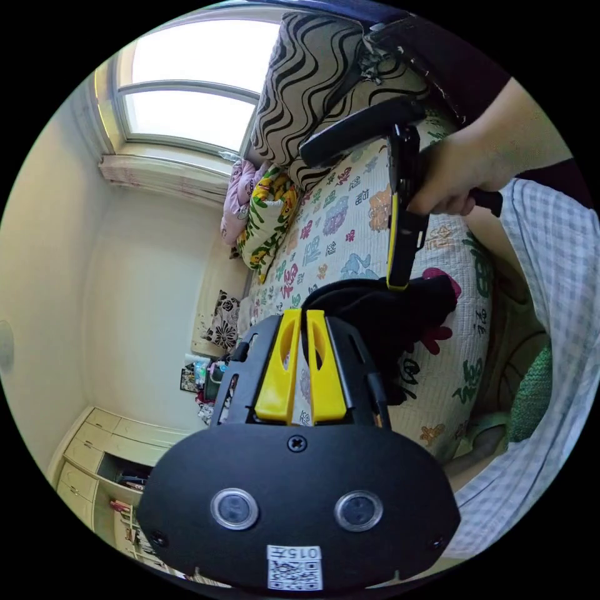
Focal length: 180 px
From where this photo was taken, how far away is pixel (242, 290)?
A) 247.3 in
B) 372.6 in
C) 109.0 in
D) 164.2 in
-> C) 109.0 in
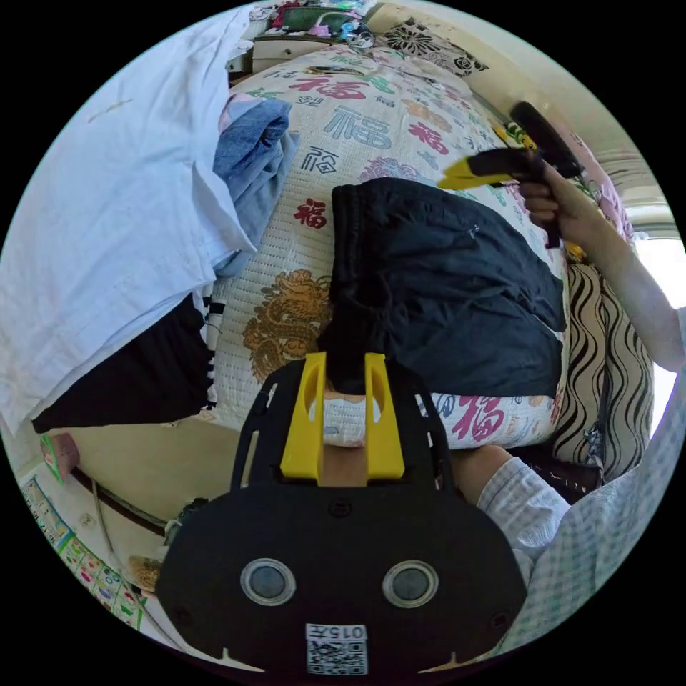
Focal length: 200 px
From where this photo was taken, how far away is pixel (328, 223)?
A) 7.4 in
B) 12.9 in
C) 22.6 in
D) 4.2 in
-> B) 12.9 in
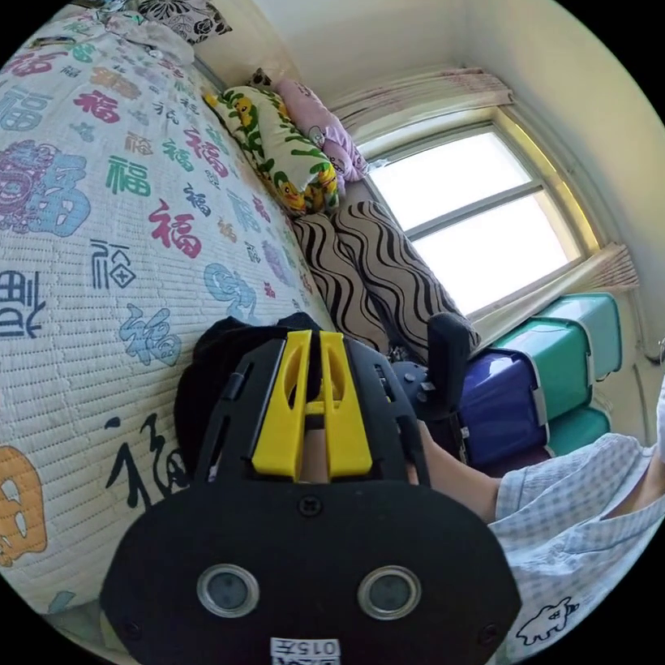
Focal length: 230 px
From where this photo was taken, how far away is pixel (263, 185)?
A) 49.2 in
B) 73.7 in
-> A) 49.2 in
